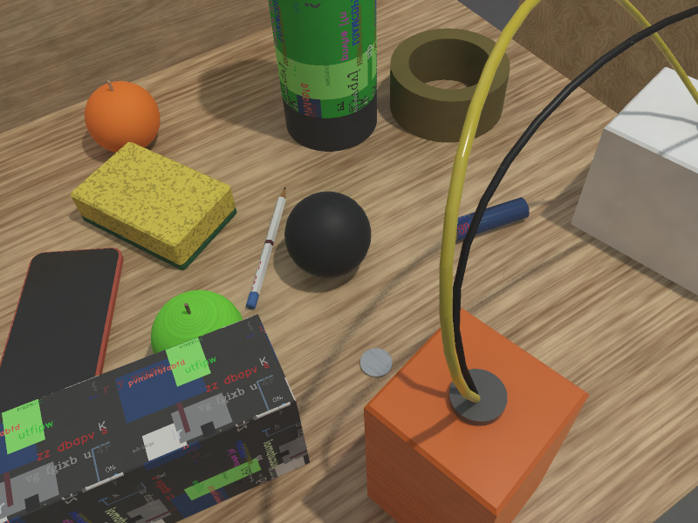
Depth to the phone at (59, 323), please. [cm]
50.4 cm

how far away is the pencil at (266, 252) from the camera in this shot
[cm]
54.0 cm

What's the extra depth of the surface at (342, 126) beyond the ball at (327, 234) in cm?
11.6 cm

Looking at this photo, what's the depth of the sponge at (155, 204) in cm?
54.1 cm

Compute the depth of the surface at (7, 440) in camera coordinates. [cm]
35.8 cm

